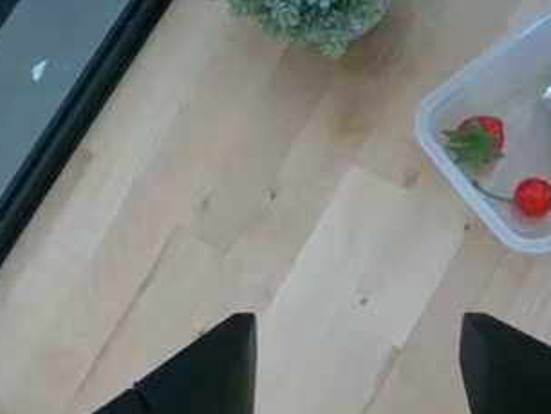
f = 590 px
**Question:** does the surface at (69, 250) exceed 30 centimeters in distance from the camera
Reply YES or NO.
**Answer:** YES

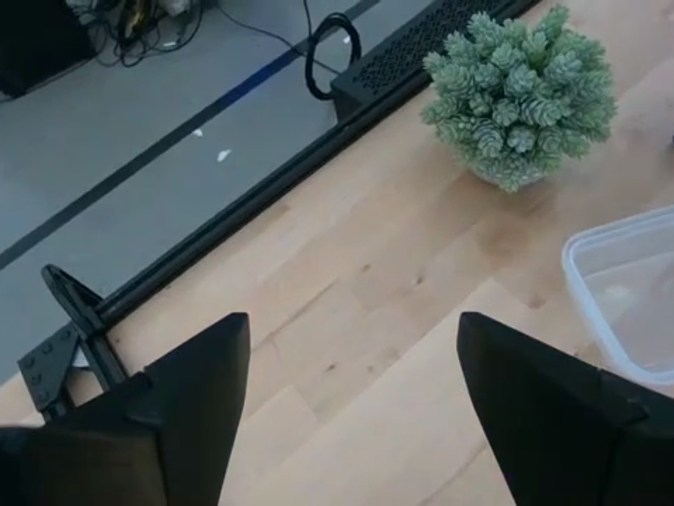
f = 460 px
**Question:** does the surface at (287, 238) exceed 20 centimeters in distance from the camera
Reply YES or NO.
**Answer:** YES

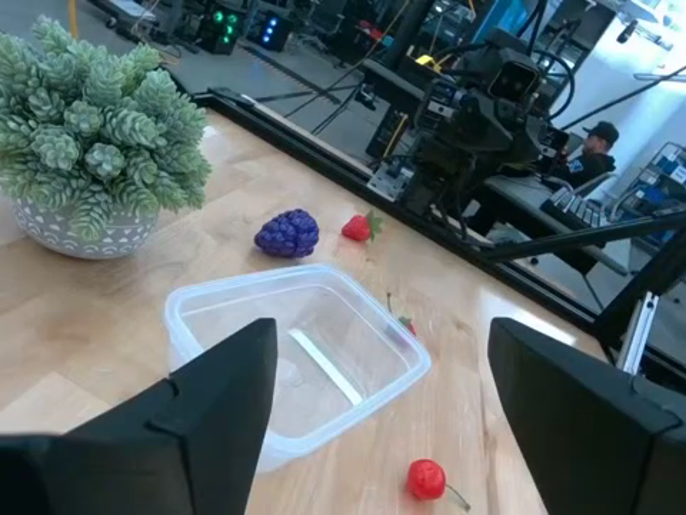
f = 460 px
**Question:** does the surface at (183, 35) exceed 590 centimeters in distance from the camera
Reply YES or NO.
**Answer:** NO

